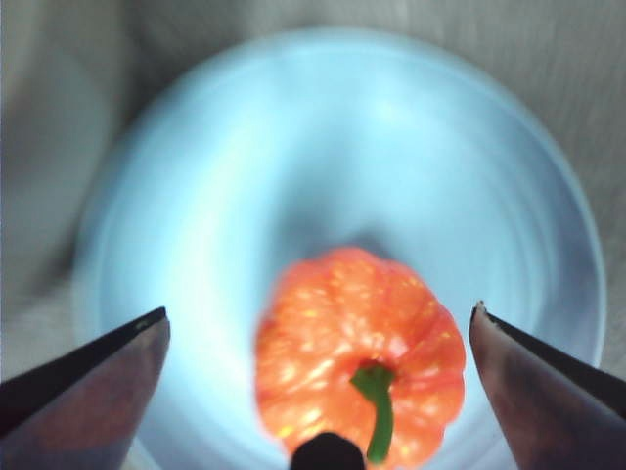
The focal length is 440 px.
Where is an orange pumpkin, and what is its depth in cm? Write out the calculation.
Pixel: (359, 348)
Opposite edges: (257, 337), (462, 377)
Apparent size = √((462 − 257)² + (377 − 337)²) = 209 px
Physical size ≈ 6.9 cm
Depth = focal length × physical size ÷ apparent size = 440 × 6.9 ÷ 209 = 14.5 cm
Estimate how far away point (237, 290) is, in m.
0.200
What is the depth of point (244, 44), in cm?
20.2
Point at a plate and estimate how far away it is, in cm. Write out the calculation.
Pixel: (305, 142)
Opposite edges: (78, 318), (562, 157)
Apparent size = √((562 − 78)² + (318 − 157)²) = 510 px
Physical size ≈ 22.0 cm
Depth = focal length × physical size ÷ apparent size = 440 × 22.0 ÷ 510 = 19.0 cm
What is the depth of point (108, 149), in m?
0.173
